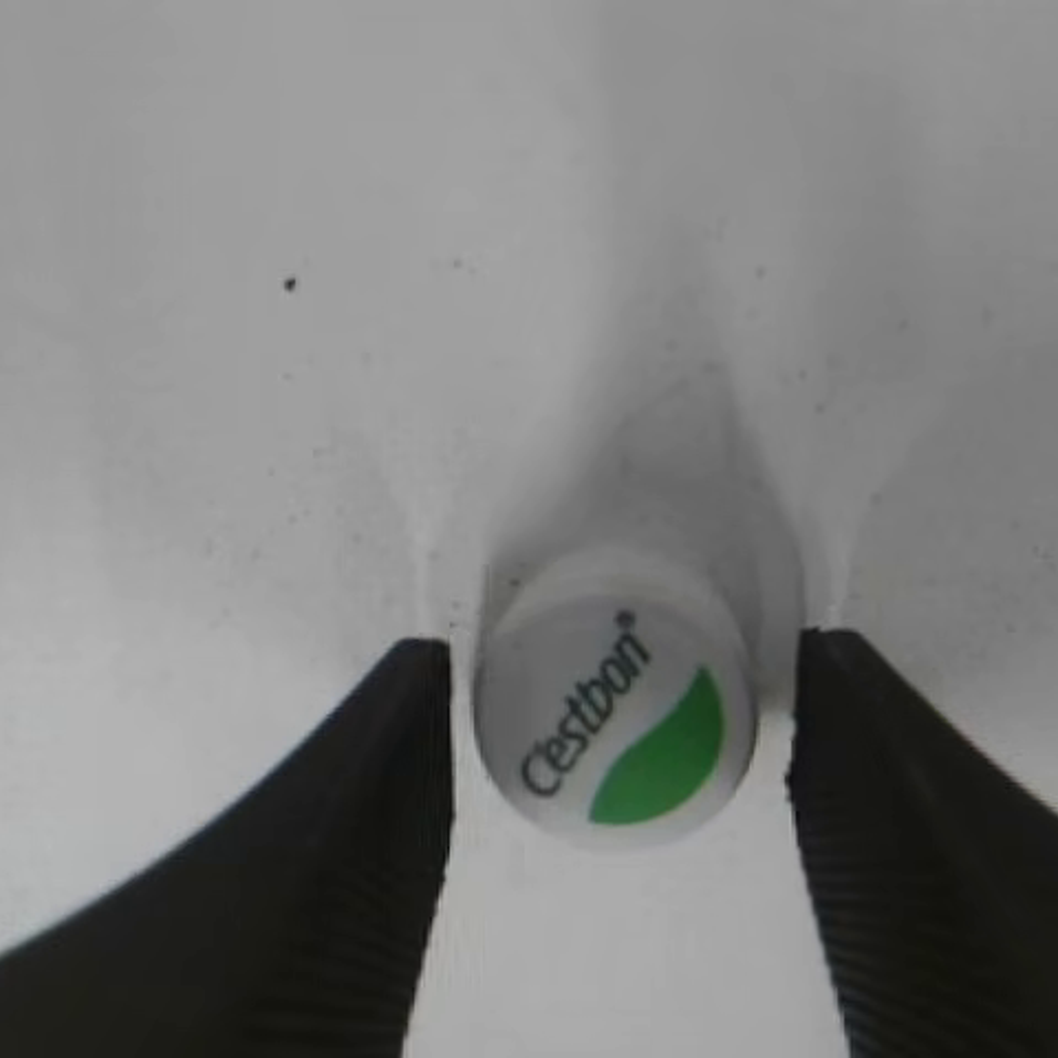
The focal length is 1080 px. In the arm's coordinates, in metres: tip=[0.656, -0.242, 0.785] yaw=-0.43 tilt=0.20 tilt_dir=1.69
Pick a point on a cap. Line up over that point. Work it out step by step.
Cap: pixel (616, 715)
Where the gripper would land: (625, 715)
Error right in the image ≈ -0.001 m
Error up in the image ≈ 0.004 m
Image right, in the arm's axes = (cos(yaw), sin(yaw)) = (cos(-0.43), sin(-0.43)) = (0.909, -0.417)
Image up, in the arm's axes = (-sin(yaw), cos(yaw)) = (0.417, 0.909)
Move = error right × image right + error up × image up = -0.001 × (0.909, -0.417) + 0.004 × (0.417, 0.909) = (0.001, 0.004) m
Target = tip + move = (0.656, -0.242) + (0.001, 0.004) = (0.657, -0.238) m
Length of the move = √(0.001² + 0.004²) = 0.004 m
Lined up before moving (within 0.02 m)? 0.004 < 0.02, so yes
